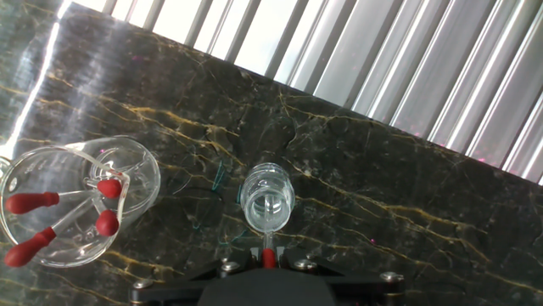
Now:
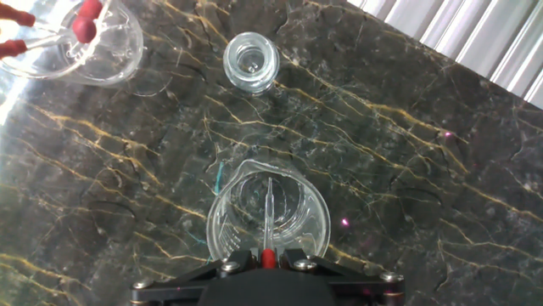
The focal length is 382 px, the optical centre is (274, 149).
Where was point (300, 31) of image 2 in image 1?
[309, 144]
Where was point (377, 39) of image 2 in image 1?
[385, 143]
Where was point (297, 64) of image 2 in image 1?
[309, 174]
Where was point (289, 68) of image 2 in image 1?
[302, 179]
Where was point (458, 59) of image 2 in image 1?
[469, 154]
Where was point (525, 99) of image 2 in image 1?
[540, 184]
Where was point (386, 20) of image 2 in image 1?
[392, 124]
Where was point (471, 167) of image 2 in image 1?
[492, 256]
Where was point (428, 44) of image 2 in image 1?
[437, 142]
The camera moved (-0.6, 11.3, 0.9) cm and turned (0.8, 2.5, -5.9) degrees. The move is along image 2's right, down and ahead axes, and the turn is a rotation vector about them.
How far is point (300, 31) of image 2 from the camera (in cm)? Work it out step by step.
Same point in image 1: (309, 144)
Lens distortion: small
With the camera's turn undone = (309, 144) rotated by (-0.8, -2.5, 5.9) degrees = (292, 152)
Disparity in y = 152 - 31 = 121 px
Pixels from centre = 152 - 149 = 3 px
Depth = (focal length * move down - pixels from centre * move ahead) / disparity = (382 * 11.3 - 3 * 0.9) / 121 = (4316.6 - 2.7) / 121 = 4313.9 / 121 = 35.7 cm
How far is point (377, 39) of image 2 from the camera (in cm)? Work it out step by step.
Same point in image 1: (385, 143)
Lens distortion: small
With the camera's turn undone = (385, 143) rotated by (-0.8, -2.5, 5.9) degrees = (367, 159)
Disparity in y = 159 - 39 = 120 px
Pixels from centre = 159 - 149 = 10 px
Depth = (focal length * move down - pixels from centre * move ahead) / disparity = (382 * 11.3 - 10 * 0.9) / 120 = (4316.6 - 9) / 120 = 4307.6 / 120 = 35.9 cm
